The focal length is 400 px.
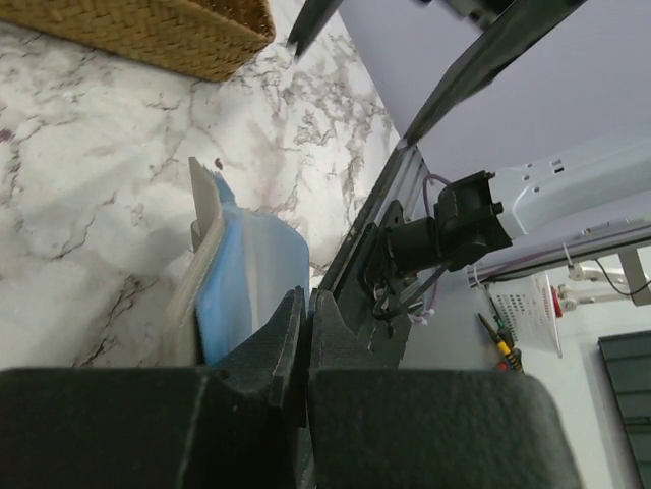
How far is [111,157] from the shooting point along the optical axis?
23.2cm

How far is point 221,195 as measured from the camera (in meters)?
0.137

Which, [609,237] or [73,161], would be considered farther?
[609,237]

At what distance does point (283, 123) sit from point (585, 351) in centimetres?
279.5

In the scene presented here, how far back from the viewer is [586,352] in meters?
2.497

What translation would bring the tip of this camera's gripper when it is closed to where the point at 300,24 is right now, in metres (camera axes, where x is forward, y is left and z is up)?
(0.013, 0.005, 0.111)

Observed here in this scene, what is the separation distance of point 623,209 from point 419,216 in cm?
36.2

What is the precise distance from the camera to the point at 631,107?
600mm

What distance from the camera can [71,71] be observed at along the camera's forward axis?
0.226 meters

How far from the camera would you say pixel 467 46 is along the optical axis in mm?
623

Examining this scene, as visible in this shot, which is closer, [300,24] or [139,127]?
[300,24]

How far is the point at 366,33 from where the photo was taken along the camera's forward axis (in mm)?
654

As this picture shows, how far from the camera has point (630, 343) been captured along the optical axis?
2.348m

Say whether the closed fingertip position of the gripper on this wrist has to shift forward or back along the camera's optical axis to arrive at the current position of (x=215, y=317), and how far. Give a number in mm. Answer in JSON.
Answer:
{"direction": "back", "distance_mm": 42}

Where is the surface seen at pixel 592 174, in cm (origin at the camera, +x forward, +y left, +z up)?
(36.9, -24.7, 7.0)

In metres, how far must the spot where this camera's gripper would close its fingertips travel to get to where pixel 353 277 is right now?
0.279

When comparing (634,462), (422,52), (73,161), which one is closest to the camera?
(73,161)

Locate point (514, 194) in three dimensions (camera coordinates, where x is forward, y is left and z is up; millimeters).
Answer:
(403, -188, 56)

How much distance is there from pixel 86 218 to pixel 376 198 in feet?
1.273

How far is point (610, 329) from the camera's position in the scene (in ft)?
8.240

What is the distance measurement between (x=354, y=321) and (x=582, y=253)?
0.538 m

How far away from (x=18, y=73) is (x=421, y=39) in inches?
23.12

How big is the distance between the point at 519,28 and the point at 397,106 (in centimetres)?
57.7

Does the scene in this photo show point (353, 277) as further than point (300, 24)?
Yes

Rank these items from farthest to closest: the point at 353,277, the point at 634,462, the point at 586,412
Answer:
the point at 586,412 > the point at 634,462 > the point at 353,277

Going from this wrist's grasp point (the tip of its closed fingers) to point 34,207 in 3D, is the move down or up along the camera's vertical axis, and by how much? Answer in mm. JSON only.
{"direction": "up", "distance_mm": 39}

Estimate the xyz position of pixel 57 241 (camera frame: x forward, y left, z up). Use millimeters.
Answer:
(195, 134, 4)
